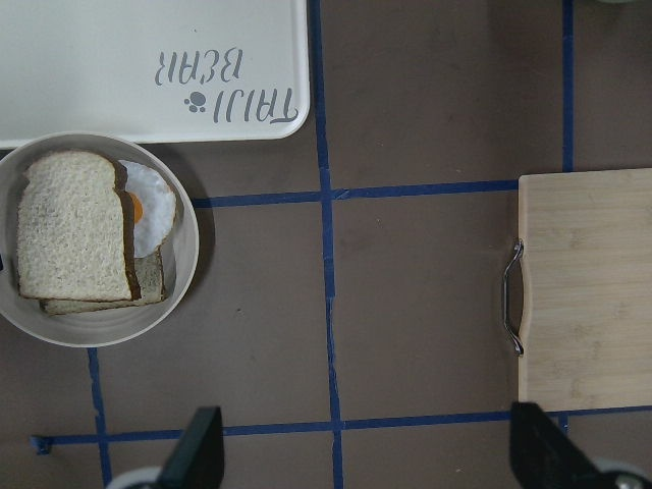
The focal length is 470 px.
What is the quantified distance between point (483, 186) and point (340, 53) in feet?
0.613

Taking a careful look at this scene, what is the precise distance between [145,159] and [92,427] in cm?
28.3

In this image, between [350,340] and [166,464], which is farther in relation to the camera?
[350,340]

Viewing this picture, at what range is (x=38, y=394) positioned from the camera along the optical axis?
0.485 meters

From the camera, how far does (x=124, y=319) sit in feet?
1.504

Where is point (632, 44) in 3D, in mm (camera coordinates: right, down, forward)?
(288, -190, 445)

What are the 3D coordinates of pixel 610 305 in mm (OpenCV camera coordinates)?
(276, 59, 462)

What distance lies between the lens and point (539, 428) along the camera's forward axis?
0.416ft

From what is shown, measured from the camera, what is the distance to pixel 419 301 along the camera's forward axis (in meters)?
0.476

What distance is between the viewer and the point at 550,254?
0.455m

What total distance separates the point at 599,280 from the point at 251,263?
0.340 meters

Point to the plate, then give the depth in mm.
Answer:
[101,332], 455 mm

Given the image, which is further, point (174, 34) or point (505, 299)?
point (505, 299)

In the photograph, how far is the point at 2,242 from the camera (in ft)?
1.477

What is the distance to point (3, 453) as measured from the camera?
19.41 inches

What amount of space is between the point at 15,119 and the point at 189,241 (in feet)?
0.669

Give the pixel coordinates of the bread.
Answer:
[71,225]

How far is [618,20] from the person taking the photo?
1.452 ft

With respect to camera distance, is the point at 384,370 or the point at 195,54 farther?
the point at 384,370
